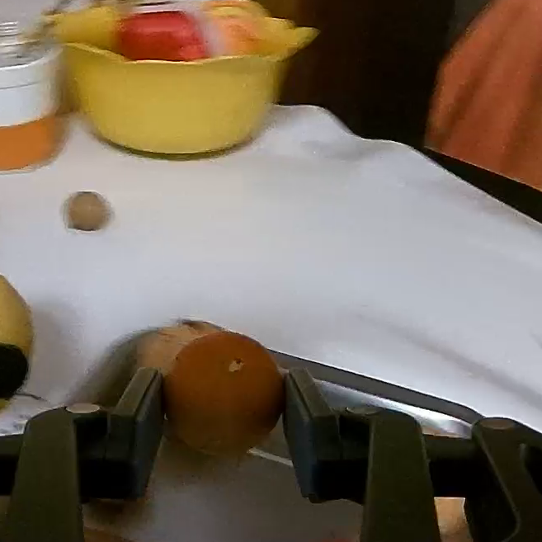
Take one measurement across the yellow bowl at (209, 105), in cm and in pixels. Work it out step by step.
True size ≈ 16.8 cm
Edge pixels: (71, 83), (279, 88)
Apparent size = √((279 − 71)² + (88 − 83)²) = 208 px
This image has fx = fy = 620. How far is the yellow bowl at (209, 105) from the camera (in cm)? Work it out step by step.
Depth = focal length × true size / apparent size = 620 × 16.8 / 208 = 50.1 cm
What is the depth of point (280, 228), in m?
0.43
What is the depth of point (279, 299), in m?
0.37
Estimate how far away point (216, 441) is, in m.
0.14
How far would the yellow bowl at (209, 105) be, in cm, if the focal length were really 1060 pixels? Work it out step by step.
Depth = focal length × true size / apparent size = 1060 × 16.8 / 208 = 85.6 cm
